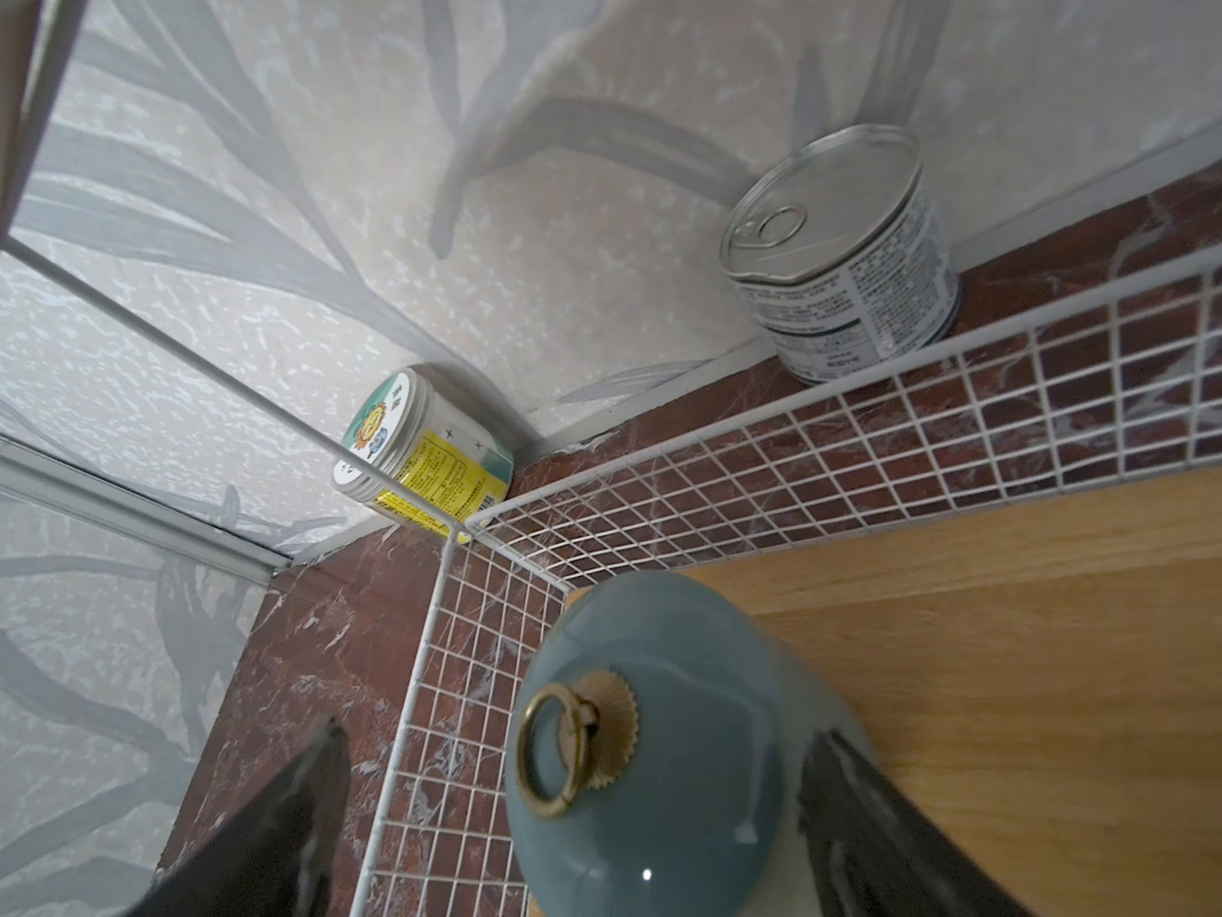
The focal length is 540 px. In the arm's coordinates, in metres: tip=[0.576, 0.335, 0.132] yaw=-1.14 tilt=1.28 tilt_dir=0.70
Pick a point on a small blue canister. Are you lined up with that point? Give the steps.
Small blue canister: at (671, 713)
Going straight down, the gripper lands at: (638, 771)
Gap right in the picture: about 0.007 m
Gap up in the picture: about 0.010 m
Picture right, in the arm's axes = (cos(yaw), sin(yaw)) = (cos(-1.14), sin(-1.14)) = (0.418, -0.909)
Picture up, in the arm's axes = (-sin(yaw), cos(yaw)) = (0.909, 0.418)
Move = gap right * picture right + gap up * picture up = 0.007 * (0.418, -0.909) + 0.010 * (0.909, 0.418) = (0.012, -0.002) m
Target = tip + move = (0.576, 0.335) + (0.012, -0.002) = (0.588, 0.333) m
Length of the move = sqrt(0.012^2 + (-0.002)^2) = 0.012 m
Lined up (within 0.02 m)? 0.012 < 0.02, so yes
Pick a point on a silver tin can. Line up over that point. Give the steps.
Silver tin can: at (836, 252)
Going straight down, the gripper lands at: (638, 771)
Gap right in the picture: about 0.072 m
Gap up in the picture: about 0.149 m
Picture right, in the arm's axes = (cos(yaw), sin(yaw)) = (cos(-1.14), sin(-1.14)) = (0.418, -0.909)
Picture up, in the arm's axes = (-sin(yaw), cos(yaw)) = (0.909, 0.418)
Move = gap right * picture right + gap up * picture up = 0.072 * (0.418, -0.909) + 0.149 * (0.909, 0.418) = (0.166, -0.003) m
Target = tip + move = (0.576, 0.335) + (0.166, -0.003) = (0.742, 0.332) m
Length of the move = sqrt(0.166^2 + (-0.003)^2) = 0.166 m
Lined up before moving (within 0.02 m)? 0.166 >= 0.02, so no
